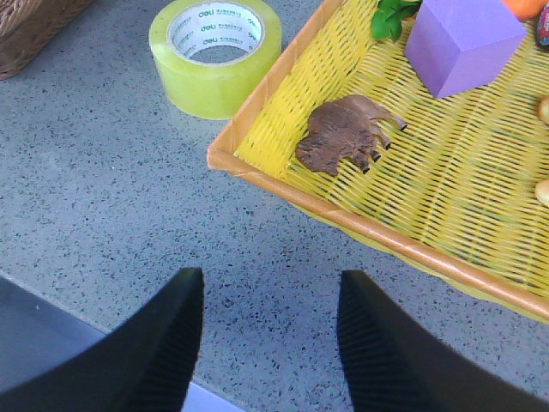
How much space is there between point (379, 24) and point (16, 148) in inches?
12.89

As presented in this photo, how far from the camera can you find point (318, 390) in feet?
0.835

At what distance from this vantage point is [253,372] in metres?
0.260

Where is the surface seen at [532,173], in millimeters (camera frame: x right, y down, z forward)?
(202, -17, 330)

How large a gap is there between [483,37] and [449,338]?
0.737 feet

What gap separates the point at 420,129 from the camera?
1.148 ft

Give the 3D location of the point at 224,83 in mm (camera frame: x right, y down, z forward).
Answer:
(-37, -88, 333)

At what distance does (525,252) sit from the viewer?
29.5 cm

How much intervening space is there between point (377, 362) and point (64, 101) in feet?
1.208

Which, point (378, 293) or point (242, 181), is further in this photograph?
point (242, 181)

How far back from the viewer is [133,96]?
1.214ft

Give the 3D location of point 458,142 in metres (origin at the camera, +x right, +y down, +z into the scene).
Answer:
(0.151, -0.044, 0.344)

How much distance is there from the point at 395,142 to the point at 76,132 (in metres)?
0.260

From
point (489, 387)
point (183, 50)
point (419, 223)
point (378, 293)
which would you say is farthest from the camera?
point (183, 50)

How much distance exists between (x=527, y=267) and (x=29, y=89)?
1.361 feet

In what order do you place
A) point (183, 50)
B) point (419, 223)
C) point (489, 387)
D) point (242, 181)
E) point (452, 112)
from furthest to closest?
1. point (183, 50)
2. point (452, 112)
3. point (242, 181)
4. point (419, 223)
5. point (489, 387)

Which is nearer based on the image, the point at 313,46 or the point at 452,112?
the point at 313,46

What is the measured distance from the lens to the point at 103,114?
1.180 feet

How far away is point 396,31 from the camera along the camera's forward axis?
399 mm

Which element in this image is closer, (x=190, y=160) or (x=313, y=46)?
(x=313, y=46)

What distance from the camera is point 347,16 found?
0.348m

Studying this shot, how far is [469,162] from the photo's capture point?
334mm

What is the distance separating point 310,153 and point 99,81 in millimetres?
206
